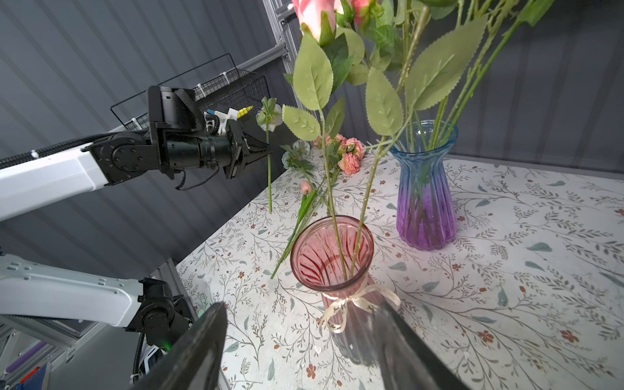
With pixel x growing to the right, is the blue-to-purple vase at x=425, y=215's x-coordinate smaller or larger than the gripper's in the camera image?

larger

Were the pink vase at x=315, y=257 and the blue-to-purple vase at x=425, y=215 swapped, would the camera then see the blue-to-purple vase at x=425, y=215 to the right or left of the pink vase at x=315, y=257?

left

